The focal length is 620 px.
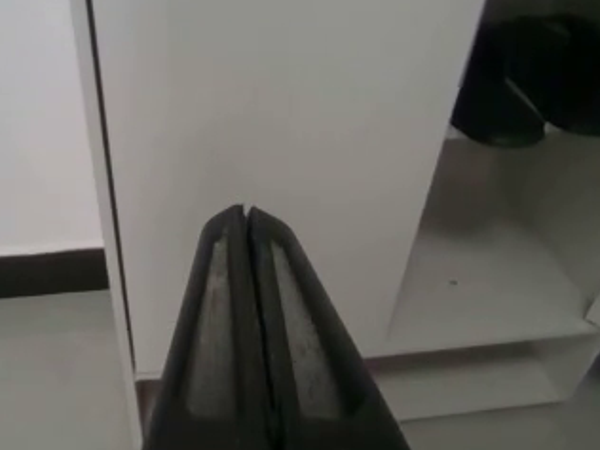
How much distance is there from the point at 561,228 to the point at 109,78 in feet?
1.78

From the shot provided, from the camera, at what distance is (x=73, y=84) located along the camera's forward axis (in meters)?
0.62

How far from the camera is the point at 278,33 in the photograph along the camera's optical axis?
0.37m

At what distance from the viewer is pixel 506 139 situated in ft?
1.71

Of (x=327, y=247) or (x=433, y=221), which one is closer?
(x=327, y=247)

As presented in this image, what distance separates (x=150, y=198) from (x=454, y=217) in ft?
1.49

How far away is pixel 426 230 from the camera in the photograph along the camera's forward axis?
2.450 ft

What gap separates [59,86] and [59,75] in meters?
0.01

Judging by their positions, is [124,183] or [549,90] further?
[549,90]

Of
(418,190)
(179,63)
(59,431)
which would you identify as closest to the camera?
(179,63)

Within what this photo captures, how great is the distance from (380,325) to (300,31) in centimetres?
29.5

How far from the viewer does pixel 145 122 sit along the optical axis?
1.228 ft

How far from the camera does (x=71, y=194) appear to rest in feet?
2.29

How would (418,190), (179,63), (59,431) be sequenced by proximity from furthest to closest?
(59,431), (418,190), (179,63)

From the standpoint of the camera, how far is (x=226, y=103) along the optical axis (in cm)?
38.5

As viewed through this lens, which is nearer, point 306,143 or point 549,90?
point 306,143

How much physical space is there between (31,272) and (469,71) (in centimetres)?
54.0

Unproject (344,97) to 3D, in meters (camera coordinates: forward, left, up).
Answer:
(0.410, -0.026, 0.081)

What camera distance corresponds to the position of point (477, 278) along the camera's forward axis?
69.8cm

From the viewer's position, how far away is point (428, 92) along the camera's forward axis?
0.43 m

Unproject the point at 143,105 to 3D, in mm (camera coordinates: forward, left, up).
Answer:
(367, 94, 72)

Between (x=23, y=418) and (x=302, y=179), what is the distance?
16.88 inches

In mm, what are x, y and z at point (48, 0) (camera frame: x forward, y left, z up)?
(564, 237, 212)
